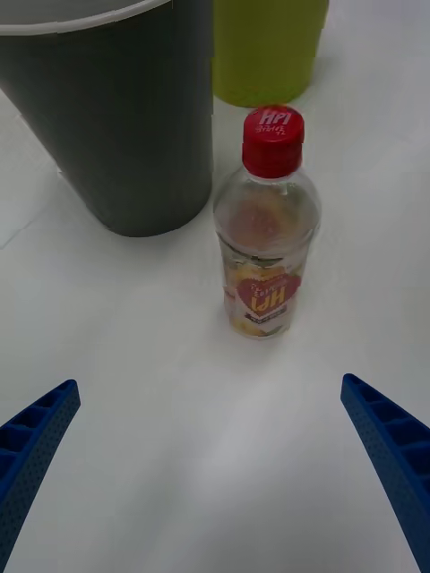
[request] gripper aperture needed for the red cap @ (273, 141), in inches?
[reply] Somewhere near 1.1 inches.
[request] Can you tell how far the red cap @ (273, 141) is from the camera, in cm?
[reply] The camera is 16.6 centimetres from the red cap @ (273, 141).
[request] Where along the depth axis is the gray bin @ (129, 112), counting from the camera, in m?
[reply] Approximately 0.256 metres.
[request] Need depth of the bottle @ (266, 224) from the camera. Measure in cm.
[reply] The camera is 20.2 centimetres from the bottle @ (266, 224).
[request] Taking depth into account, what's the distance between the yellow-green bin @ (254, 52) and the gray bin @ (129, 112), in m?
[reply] Close to 0.271 metres.
